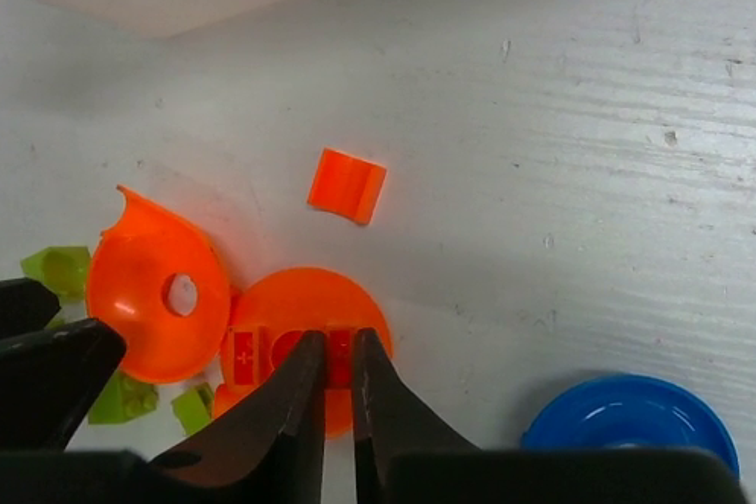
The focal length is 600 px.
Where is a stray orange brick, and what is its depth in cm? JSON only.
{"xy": [349, 183], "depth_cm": 16.0}
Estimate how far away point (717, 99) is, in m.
0.137
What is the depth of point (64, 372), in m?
0.142
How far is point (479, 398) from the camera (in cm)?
15.7
